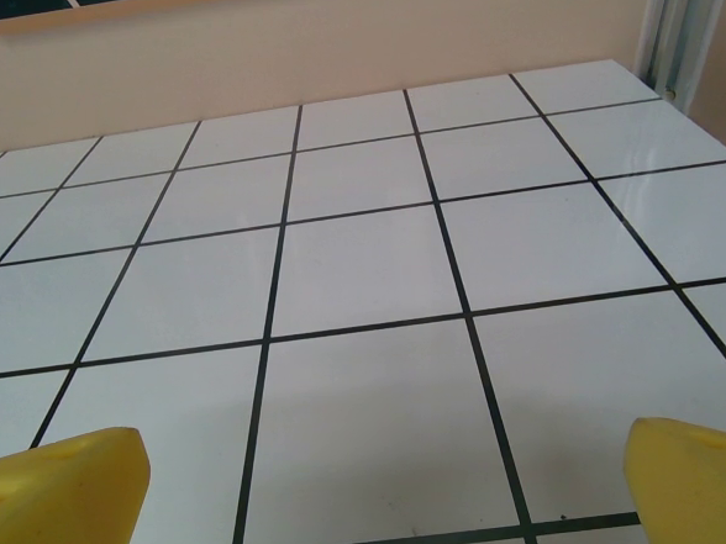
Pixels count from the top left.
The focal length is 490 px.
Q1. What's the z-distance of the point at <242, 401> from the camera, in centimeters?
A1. Looks like 21.7 centimeters.

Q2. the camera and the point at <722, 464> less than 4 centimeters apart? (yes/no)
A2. No.

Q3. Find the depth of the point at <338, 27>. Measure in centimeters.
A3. About 42.8 centimeters from the camera.

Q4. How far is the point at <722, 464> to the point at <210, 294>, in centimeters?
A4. Around 25.0 centimeters.

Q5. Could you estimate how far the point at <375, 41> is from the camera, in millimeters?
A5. The depth is 436 millimeters.

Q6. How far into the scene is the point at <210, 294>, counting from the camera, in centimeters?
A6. Its depth is about 27.6 centimeters.

